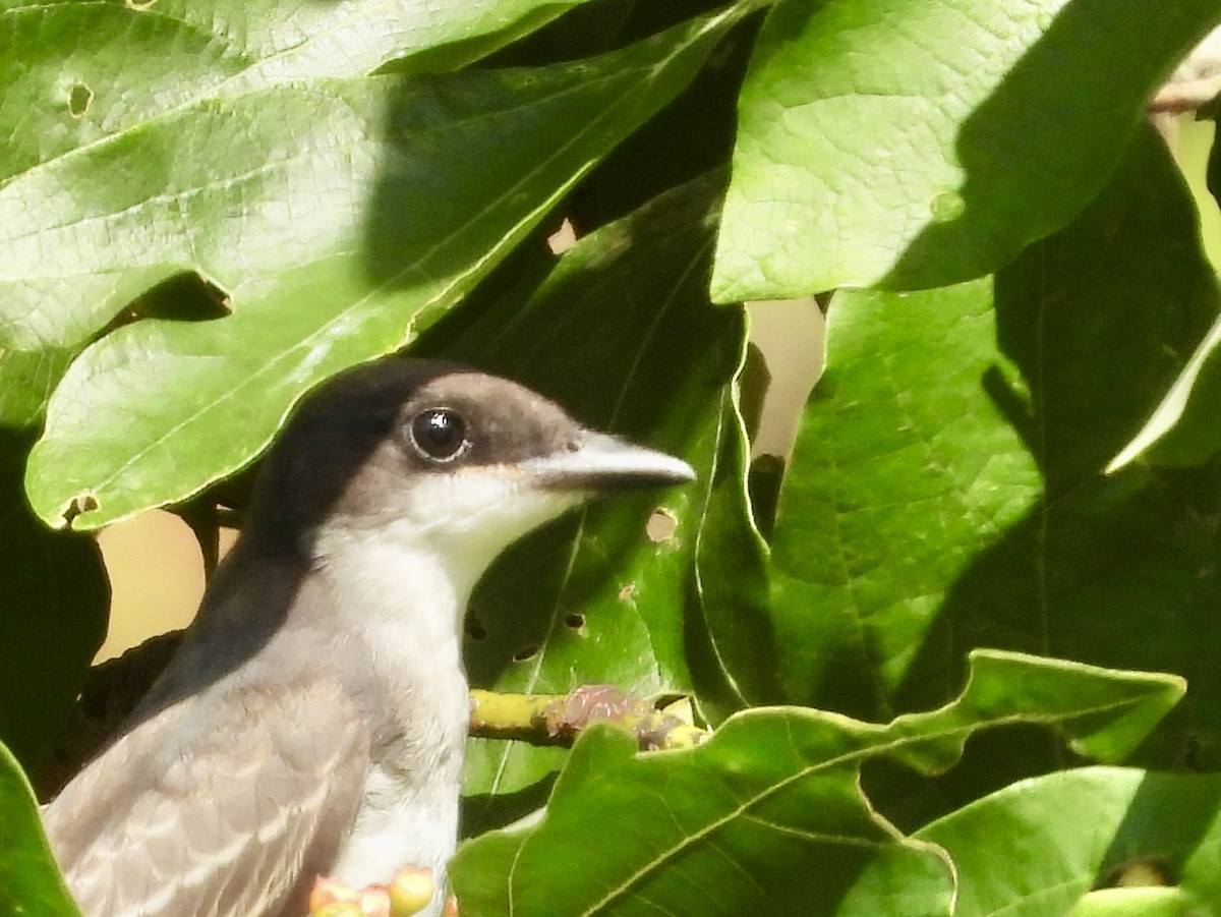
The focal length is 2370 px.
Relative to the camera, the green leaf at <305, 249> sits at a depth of 24.9 cm.
